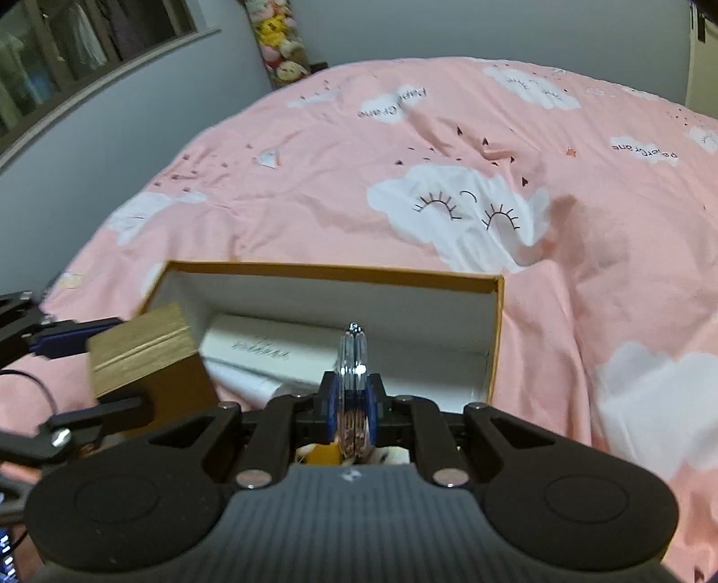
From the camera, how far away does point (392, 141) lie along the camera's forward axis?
55.9 cm

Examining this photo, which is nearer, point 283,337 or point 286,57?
point 283,337

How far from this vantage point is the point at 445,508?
0.045 metres

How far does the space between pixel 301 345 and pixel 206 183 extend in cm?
48.4

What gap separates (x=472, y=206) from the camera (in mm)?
377

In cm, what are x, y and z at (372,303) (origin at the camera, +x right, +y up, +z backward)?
(1.4, -0.2, -25.4)

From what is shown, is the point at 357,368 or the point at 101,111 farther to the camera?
the point at 101,111

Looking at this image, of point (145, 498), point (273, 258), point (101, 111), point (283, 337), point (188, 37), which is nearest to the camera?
point (145, 498)

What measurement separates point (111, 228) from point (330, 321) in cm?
50.8

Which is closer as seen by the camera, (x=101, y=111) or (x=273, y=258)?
(x=273, y=258)

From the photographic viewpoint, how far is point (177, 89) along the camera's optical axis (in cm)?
128.6

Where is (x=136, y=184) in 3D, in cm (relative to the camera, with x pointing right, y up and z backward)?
(-101.6, 54.5, -126.1)

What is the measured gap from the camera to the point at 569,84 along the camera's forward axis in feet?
2.053

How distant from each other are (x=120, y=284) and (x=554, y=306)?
48.1cm

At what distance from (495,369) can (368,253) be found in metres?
0.239

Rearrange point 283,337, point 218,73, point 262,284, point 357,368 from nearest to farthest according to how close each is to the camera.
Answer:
point 357,368, point 262,284, point 283,337, point 218,73

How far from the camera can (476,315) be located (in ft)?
0.742

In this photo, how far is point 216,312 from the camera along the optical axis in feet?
1.209

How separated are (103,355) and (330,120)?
0.682 metres

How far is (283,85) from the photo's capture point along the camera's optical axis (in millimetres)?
1810

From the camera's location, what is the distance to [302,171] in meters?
0.522

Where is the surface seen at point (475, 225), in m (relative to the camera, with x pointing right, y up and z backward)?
(0.143, 0.089, -0.368)

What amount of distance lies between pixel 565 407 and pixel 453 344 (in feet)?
0.369
